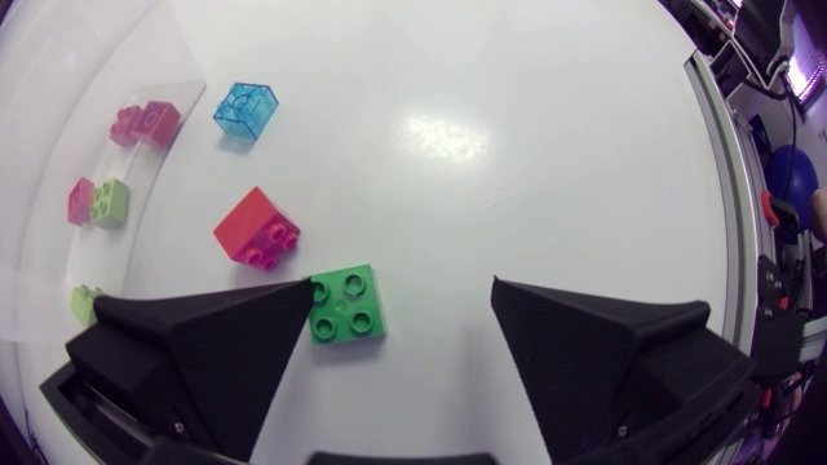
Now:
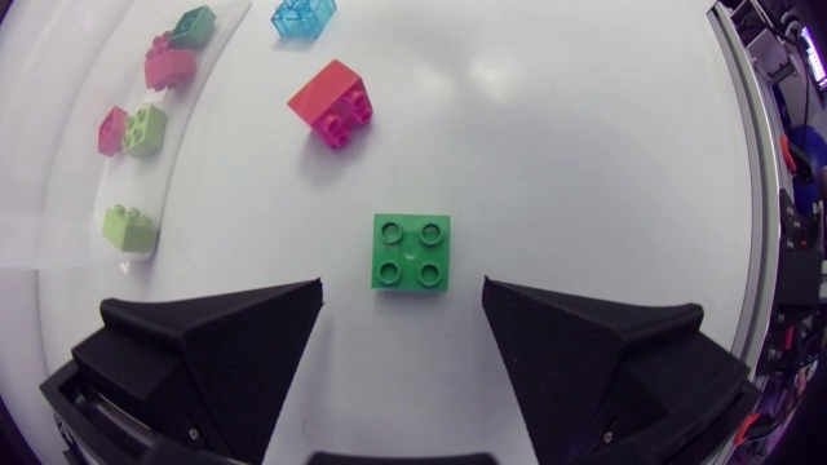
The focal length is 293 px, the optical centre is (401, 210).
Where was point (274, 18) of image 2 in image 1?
[216, 117]
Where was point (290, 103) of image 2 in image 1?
[215, 232]
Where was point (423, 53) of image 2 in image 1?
[355, 165]
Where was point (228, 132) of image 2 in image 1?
[175, 234]
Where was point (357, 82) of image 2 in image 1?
[275, 215]
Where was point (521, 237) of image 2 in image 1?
[445, 365]
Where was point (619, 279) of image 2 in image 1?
hidden
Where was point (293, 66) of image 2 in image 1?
[233, 171]
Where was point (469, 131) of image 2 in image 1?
[396, 257]
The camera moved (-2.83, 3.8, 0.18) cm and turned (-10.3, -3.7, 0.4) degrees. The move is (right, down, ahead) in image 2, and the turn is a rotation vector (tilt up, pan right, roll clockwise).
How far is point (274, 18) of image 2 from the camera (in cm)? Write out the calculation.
Same point in image 1: (216, 117)
Lens distortion: too large to triangulate
Depth ~ 14.8 cm
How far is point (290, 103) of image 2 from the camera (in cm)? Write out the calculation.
Same point in image 1: (215, 232)
Lens distortion: too large to triangulate
Depth ~ 12.0 cm
